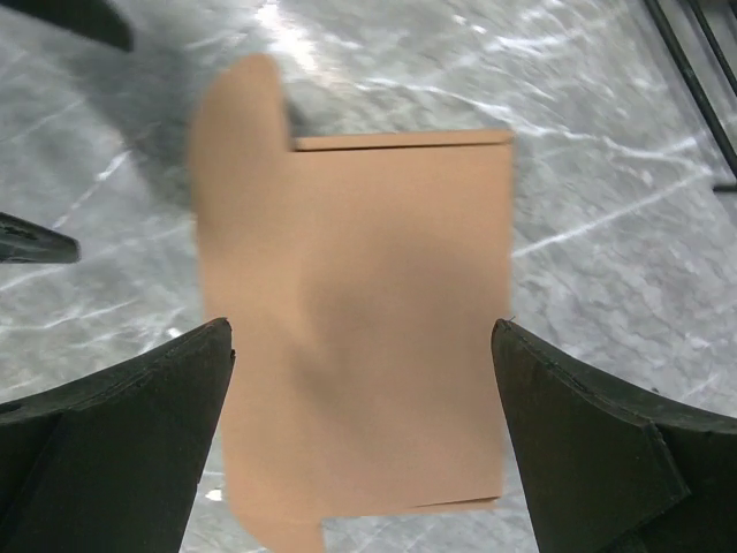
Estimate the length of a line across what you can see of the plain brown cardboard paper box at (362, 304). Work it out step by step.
Actual size ≈ 13.7 cm
Endpoints: (205, 304), (508, 304)
Size in pixels = 508 - 205 = 303 px
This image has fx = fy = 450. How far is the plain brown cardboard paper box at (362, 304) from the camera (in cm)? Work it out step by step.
Distance = focal length × actual size / size in pixels = 450 × 13.7 / 303 = 20.3 cm
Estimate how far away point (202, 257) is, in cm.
20.2
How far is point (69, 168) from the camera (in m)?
0.235
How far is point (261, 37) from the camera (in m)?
0.225
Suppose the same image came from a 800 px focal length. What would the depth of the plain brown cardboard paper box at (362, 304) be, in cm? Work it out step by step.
Distance = focal length × actual size / size in pixels = 800 × 13.7 / 303 = 36.2 cm
